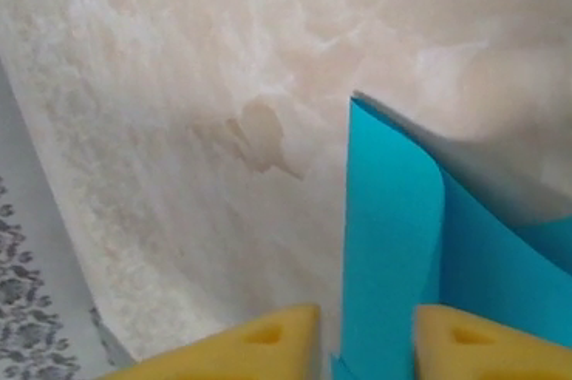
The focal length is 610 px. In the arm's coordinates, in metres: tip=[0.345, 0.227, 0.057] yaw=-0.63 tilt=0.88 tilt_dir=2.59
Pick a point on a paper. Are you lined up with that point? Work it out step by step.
Paper: pixel (424, 244)
Spot straight below the gripper: (545, 214)
Offset right in the image ~ -0.026 m
Offset up in the image ~ -0.022 m
Image right, in the arm's axes = (cos(yaw), sin(yaw)) = (cos(-0.63), sin(-0.63)) = (0.808, -0.589)
Image up, in the arm's axes = (-sin(yaw), cos(yaw)) = (0.589, 0.808)
Move = offset right * image right + offset up * image up = -0.026 * (0.808, -0.589) + (-0.022) * (0.589, 0.808) = (-0.034, -0.002) m
Goal = tip + move = (0.345, 0.227) + (-0.034, -0.002) = (0.311, 0.225) m
Length of the move = sqrt((-0.034)**2 + (-0.002)**2) = 0.034 m
Lined up (within 0.02 m)? 0.034 >= 0.02, so no
